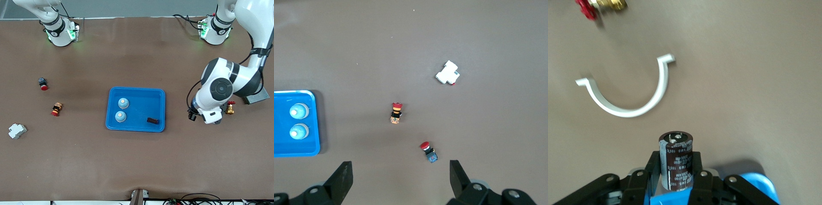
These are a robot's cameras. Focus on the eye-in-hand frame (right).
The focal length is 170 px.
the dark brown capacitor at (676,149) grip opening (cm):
2.7
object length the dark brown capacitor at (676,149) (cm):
5.2
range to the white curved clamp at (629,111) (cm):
32.6
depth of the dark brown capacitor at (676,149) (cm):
13.4
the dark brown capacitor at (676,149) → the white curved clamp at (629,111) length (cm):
21.9
